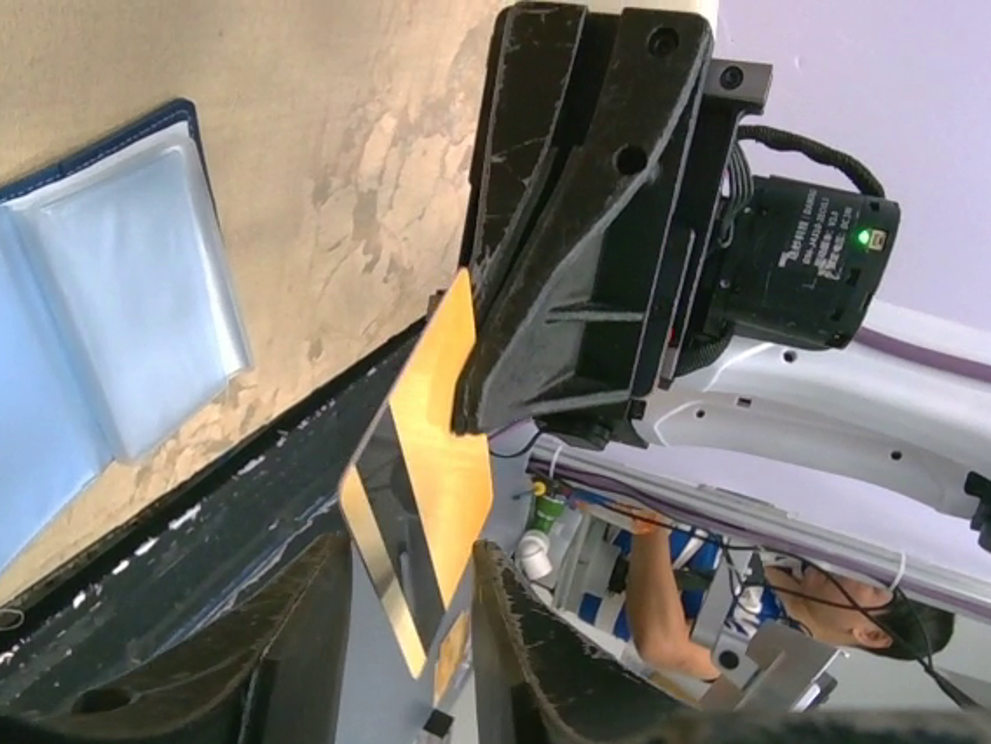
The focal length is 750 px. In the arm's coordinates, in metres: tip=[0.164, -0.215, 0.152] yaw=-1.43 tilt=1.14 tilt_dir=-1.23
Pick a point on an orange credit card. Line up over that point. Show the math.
Orange credit card: at (431, 454)
Where the gripper would land: (384, 540)
Gap right in the image ≈ 0.019 m
Gap up in the image ≈ 0.007 m
Image right, in the arm's axes = (cos(yaw), sin(yaw)) = (cos(-1.43), sin(-1.43)) = (0.140, -0.990)
Image up, in the arm's axes = (-sin(yaw), cos(yaw)) = (0.990, 0.140)
Move = gap right * image right + gap up * image up = 0.019 * (0.140, -0.990) + 0.007 * (0.990, 0.140) = (0.010, -0.018) m
Goal = tip + move = (0.164, -0.215) + (0.010, -0.018) = (0.174, -0.233) m
Length of the move = sqrt(0.010^2 + (-0.018)^2) = 0.021 m
Already lined up (within 0.02 m)? 0.021 >= 0.02, so no
